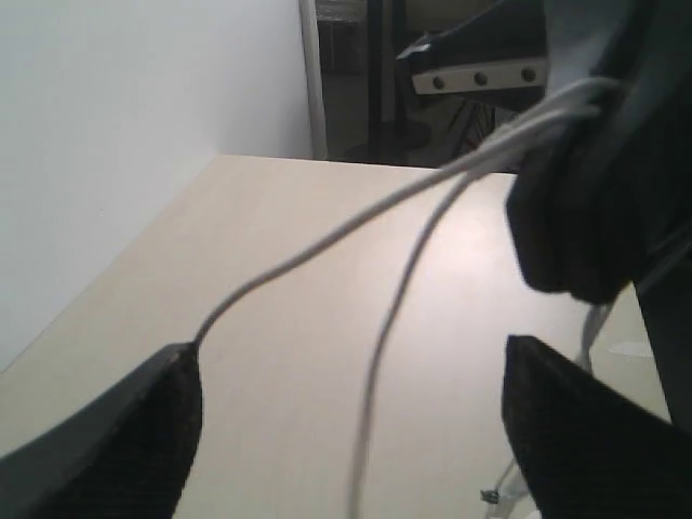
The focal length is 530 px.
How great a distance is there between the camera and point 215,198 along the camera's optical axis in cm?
90.6

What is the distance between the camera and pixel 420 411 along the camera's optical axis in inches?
20.89

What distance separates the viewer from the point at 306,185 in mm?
925

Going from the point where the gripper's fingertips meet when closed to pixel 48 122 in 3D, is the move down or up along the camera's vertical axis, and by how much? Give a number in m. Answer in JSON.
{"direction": "up", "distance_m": 0.164}

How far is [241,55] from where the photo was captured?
1.126 meters

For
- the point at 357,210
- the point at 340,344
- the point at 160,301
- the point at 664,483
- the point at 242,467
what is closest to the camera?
the point at 664,483

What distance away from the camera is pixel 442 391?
54.8cm

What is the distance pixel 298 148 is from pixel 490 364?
3.498ft

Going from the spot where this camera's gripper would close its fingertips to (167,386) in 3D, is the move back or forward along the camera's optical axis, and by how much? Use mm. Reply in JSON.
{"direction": "back", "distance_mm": 20}

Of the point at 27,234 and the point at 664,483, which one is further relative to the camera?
the point at 27,234

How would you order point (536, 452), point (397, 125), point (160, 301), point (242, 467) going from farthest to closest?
point (397, 125) → point (160, 301) → point (242, 467) → point (536, 452)

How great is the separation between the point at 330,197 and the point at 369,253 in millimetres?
172

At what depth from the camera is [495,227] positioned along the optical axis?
782mm

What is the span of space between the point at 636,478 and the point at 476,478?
44.9 cm

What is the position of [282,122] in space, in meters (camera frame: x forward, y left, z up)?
(1.388, 0.160, 0.293)

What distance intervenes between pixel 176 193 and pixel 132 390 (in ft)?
2.855

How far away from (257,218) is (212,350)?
280mm

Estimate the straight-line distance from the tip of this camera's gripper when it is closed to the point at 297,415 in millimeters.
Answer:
446

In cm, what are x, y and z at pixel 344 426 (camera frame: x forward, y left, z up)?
(52.2, 0.0, -18.7)

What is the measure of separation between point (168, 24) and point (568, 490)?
90.8 centimetres

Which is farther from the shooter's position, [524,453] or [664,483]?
[524,453]

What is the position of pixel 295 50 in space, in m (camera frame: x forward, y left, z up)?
(1.444, 0.130, 0.499)

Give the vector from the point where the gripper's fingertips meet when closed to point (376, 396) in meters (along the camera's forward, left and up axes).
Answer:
(0.429, -0.032, -0.134)

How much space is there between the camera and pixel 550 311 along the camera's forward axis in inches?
24.94

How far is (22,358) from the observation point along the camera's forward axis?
0.626m

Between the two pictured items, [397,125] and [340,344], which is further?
[397,125]

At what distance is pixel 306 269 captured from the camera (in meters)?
0.729
